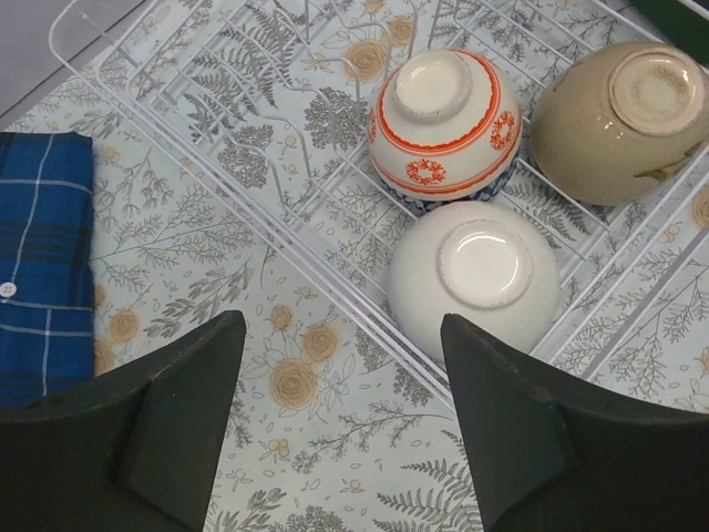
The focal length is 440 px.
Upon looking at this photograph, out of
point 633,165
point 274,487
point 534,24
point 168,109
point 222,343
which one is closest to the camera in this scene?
point 222,343

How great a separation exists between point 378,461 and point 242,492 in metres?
0.115

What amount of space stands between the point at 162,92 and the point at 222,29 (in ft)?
0.271

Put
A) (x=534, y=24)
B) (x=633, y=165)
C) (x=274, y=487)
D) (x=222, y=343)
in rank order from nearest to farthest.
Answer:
(x=222, y=343) → (x=633, y=165) → (x=274, y=487) → (x=534, y=24)

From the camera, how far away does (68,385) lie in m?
0.362

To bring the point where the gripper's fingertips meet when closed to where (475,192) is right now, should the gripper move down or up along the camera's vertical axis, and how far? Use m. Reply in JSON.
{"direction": "up", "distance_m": 0.074}

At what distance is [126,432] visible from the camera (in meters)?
0.071

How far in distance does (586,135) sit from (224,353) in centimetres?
28.1

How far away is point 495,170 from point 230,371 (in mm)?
236

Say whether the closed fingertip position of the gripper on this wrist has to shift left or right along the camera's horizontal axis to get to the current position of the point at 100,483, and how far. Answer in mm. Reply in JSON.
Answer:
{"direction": "left", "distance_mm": 35}

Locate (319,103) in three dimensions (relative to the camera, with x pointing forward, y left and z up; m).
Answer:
(0.388, 0.023, 0.149)

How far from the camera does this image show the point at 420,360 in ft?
1.146

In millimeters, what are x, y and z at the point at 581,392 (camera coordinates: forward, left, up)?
(80, -44, -23)

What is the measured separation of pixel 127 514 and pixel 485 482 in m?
0.079

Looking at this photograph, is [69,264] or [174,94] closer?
[69,264]

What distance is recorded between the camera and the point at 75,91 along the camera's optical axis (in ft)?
1.371

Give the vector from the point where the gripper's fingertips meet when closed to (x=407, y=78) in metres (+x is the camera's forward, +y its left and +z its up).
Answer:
(0.131, -0.041, 0.142)

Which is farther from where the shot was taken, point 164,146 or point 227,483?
point 164,146

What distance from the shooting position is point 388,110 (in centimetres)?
29.4

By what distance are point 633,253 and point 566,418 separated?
33.8 centimetres

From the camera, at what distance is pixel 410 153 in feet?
0.954

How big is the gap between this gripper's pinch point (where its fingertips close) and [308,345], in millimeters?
219

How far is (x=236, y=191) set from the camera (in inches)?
15.11

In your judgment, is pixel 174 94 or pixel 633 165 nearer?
pixel 633 165

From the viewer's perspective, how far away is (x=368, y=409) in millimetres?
350

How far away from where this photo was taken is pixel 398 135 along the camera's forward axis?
291 millimetres

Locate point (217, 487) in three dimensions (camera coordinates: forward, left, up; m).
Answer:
(0.355, 0.105, -0.179)
